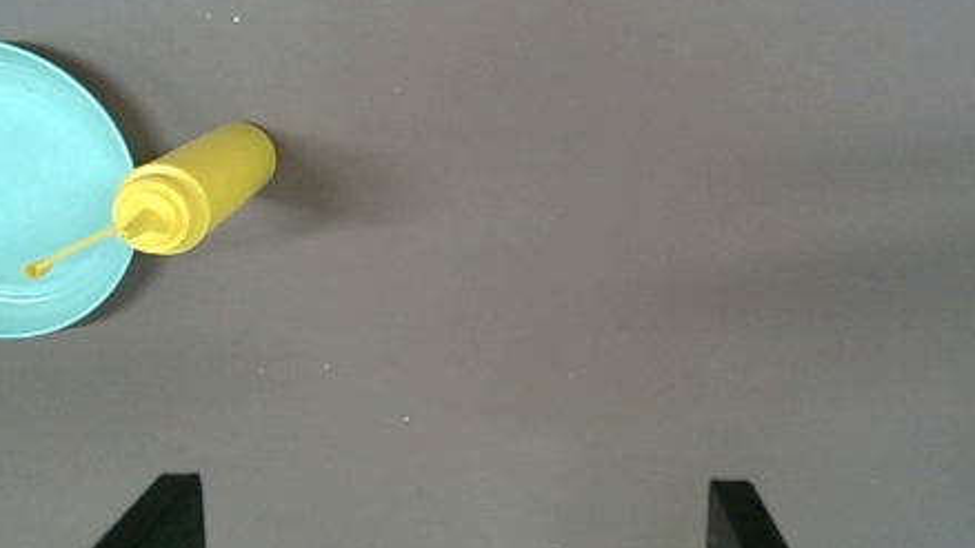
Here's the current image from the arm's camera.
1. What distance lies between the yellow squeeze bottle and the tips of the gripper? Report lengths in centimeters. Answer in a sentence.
It measures 30.5 cm.
